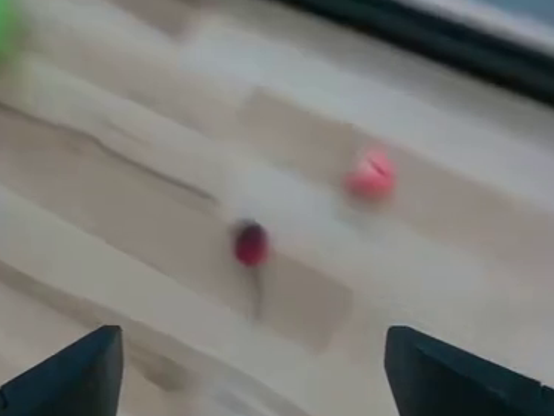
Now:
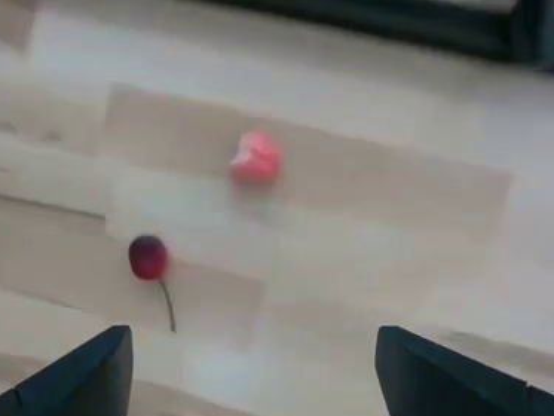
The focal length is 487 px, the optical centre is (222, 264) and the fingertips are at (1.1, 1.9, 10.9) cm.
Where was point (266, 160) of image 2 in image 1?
[384, 176]
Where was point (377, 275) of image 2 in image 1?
[467, 307]
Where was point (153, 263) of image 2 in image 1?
[253, 250]
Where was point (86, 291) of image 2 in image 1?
[185, 263]
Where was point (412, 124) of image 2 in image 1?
[528, 174]
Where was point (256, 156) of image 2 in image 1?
[375, 170]
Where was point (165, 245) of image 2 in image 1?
[268, 236]
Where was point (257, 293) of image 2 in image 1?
[345, 299]
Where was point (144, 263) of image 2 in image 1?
[245, 249]
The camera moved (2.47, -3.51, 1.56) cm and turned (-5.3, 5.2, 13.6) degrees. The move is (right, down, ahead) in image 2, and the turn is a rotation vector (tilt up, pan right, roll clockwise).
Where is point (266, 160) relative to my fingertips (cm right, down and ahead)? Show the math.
Same point in image 1: (384, 176)
Lens distortion: small
With the camera's turn undone = (384, 176) rotated by (5.3, -5.2, -13.6) degrees = (310, 101)
Shift in y = 101 - 160 = -59 px
Pixels from centre = 101 - 264 = -163 px
Depth = (focal length · move down - pixels from centre · move ahead) / shift = (487 · (-3.51) - (-163) · 1.56) / (-59) = (-1709.37 - (-254.28)) / (-59) = -1455.09 / (-59) = 24.7 cm
Right of the camera = (x - centre x) · depth / focal length = (266 - 222) · 24.7 / 487 = 2.2 cm
Down from the camera = (y - centre y) · depth / focal length = (160 - 264) · 24.7 / 487 = -5.3 cm
From the fingertips = (right, down, depth) - fingertips = (2.2, -5.3, 24.7) - (1.1, 1.9, 10.9) = (1.1, -7.2, 13.8) cm
Between the fingers? no
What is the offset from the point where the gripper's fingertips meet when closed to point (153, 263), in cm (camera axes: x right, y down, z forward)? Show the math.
Same point in image 1: (253, 250)
Lens distortion: small
With the camera's turn undone = (253, 250) rotated by (5.3, -5.2, -13.6) degrees = (200, 203)
Shift in y = 203 - 263 = -60 px
Pixels from centre = 203 - 264 = -61 px
Depth = (focal length · move down - pixels from centre · move ahead) / shift = (487 · (-3.51) - (-61) · 1.56) / (-60) = (-1709.37 - (-95.16)) / (-60) = -1614.21 / (-60) = 26.9 cm
Right of the camera = (x - centre x) · depth / focal length = (153 - 222) · 26.9 / 487 = -3.8 cm
Down from the camera = (y - centre y) · depth / focal length = (263 - 264) · 26.9 / 487 = -0.1 cm
From the fingertips = (right, down, depth) - fingertips = (-3.8, -0.1, 26.9) - (1.1, 1.9, 10.9) = (-4.9, -2.0, 16.0) cm
Between the fingers? no
